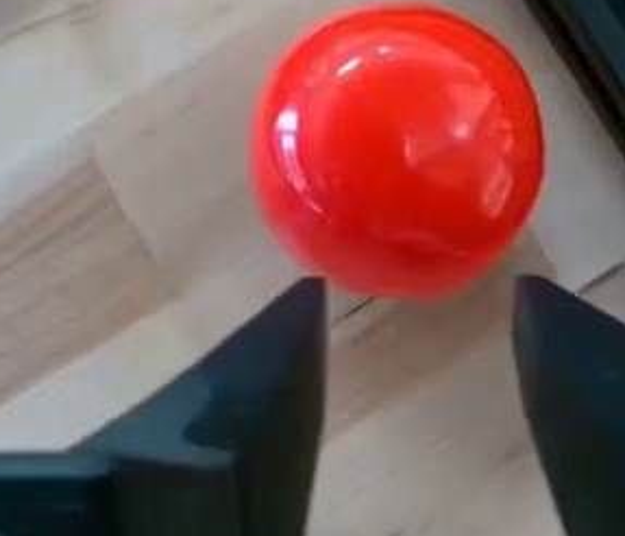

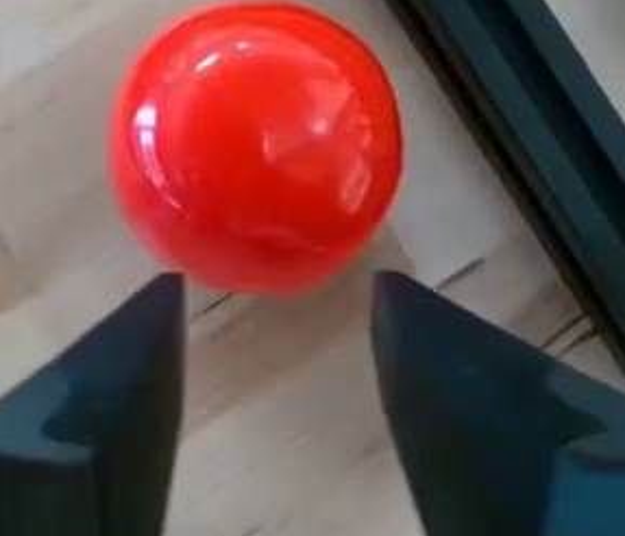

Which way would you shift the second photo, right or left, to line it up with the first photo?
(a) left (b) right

(b) right

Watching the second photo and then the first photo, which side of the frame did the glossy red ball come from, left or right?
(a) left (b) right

(a) left

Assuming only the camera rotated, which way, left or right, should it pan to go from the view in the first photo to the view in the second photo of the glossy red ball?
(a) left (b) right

(b) right

